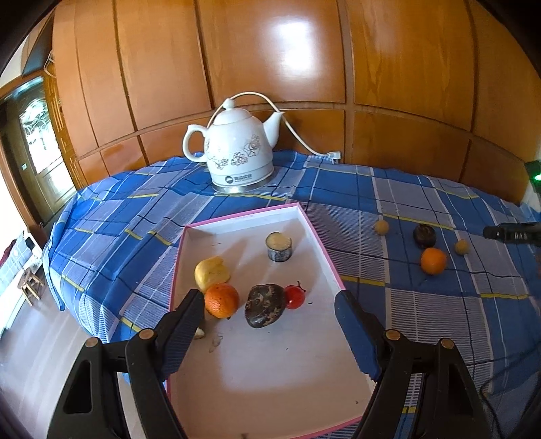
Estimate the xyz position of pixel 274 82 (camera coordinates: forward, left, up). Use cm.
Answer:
(42.9, -1.3, 39.5)

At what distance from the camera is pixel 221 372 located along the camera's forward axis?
171 millimetres

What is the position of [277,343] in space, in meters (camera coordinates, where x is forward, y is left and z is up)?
(0.191, -0.009, -0.109)

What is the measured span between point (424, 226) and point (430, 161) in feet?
1.039

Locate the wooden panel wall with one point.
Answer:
(270,67)

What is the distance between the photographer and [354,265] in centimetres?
25.9

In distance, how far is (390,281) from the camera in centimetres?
23.1

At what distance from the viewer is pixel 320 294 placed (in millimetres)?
228

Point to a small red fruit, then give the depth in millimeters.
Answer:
(294, 297), 208 millimeters

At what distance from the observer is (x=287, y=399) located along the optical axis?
145mm

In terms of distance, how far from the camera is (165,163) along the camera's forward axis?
0.666 metres

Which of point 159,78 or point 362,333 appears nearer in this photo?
point 362,333

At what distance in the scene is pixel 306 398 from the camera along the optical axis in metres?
0.144

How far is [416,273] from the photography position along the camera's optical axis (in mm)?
234

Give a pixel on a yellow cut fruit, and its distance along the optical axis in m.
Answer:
[212, 271], 0.242 m

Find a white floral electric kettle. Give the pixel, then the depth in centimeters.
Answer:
(234, 152), 37.8 centimeters

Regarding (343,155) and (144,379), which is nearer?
(144,379)

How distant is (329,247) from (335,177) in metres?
0.222

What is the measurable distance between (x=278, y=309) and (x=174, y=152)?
703mm

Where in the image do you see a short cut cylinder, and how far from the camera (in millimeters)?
(278,247), 262 millimeters

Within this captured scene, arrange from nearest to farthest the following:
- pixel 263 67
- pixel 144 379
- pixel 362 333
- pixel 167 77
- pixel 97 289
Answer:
pixel 144 379 < pixel 362 333 < pixel 97 289 < pixel 263 67 < pixel 167 77

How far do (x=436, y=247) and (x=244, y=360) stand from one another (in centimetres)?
33.1
